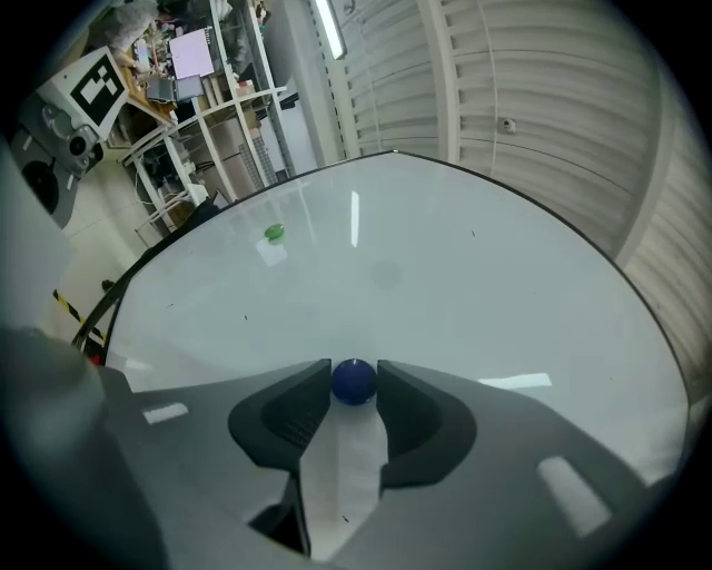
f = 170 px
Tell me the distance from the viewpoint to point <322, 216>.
around 233 mm
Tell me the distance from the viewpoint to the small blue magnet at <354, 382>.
around 105 mm
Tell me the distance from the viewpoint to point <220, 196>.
around 1314 mm
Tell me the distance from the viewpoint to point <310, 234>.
around 207 mm
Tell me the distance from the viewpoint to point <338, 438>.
around 81 mm
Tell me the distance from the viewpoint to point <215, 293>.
around 162 mm
